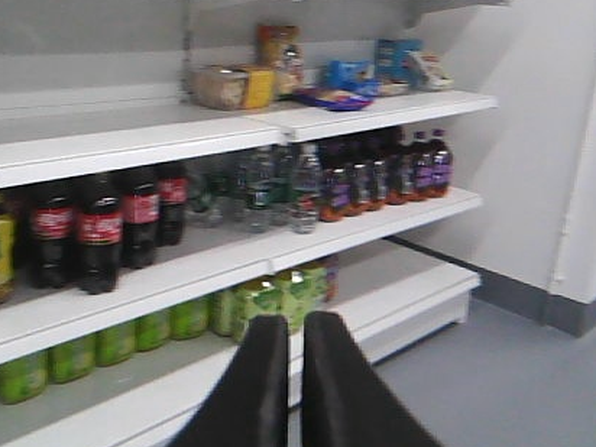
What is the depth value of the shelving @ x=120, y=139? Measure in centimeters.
Approximately 131.6 cm.
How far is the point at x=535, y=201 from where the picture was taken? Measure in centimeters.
Roughly 231.5 cm from the viewpoint.
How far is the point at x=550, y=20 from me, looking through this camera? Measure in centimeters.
216.2 cm, roughly.
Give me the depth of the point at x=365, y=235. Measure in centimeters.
About 181.3 cm.
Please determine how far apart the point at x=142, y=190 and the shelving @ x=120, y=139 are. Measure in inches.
Straight line: 5.4 in.
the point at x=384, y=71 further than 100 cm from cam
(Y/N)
Y.
